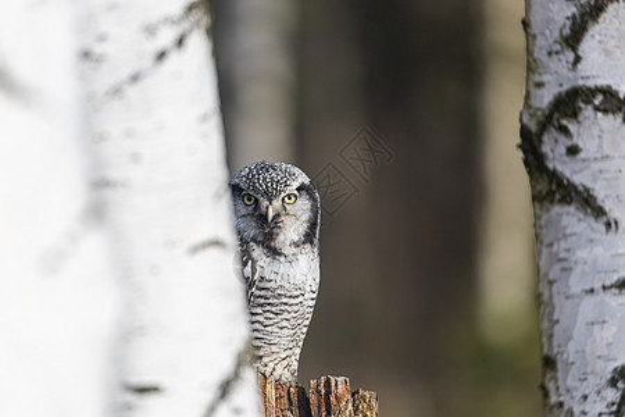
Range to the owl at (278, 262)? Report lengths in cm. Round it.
I'd say 206 cm.
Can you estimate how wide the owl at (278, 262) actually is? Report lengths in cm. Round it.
The owl at (278, 262): about 11 cm.
